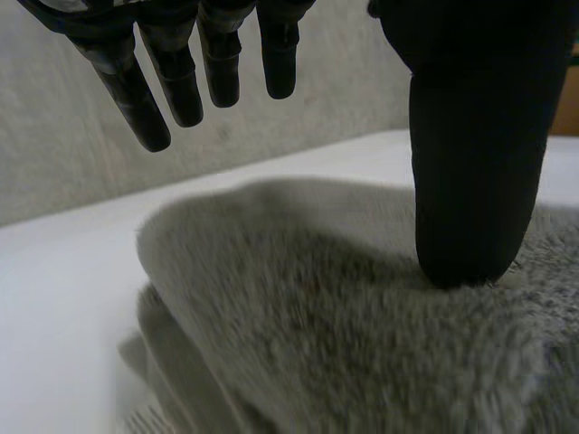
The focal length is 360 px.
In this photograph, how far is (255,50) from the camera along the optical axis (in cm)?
67.0

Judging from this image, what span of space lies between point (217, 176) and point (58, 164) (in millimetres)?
251

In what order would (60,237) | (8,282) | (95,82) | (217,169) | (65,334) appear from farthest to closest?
(217,169)
(95,82)
(60,237)
(8,282)
(65,334)

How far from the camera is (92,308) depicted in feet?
0.934

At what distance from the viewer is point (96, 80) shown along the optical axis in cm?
54.9

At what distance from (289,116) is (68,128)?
40.2cm

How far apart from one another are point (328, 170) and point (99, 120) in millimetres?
374

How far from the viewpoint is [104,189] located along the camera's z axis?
1.940 feet

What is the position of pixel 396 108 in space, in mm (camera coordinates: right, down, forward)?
(269, -281, 896)

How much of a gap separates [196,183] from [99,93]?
20.5 centimetres

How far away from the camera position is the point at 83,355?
236 millimetres

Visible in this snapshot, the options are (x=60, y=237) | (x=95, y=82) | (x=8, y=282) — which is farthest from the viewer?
(x=95, y=82)

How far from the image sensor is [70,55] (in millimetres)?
525

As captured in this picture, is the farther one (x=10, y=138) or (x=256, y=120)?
(x=256, y=120)

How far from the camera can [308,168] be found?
596mm

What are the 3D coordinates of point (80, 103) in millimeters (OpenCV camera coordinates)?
(-326, -181, 545)

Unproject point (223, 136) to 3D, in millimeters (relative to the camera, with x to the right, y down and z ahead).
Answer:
(-128, -160, 677)

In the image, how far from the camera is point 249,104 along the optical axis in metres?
0.689

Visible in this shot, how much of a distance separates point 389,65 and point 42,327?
2.797ft

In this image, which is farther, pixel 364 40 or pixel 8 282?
pixel 364 40

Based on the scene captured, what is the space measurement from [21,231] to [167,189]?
21.6 cm

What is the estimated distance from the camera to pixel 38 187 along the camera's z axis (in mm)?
542

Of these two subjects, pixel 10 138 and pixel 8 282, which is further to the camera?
pixel 10 138
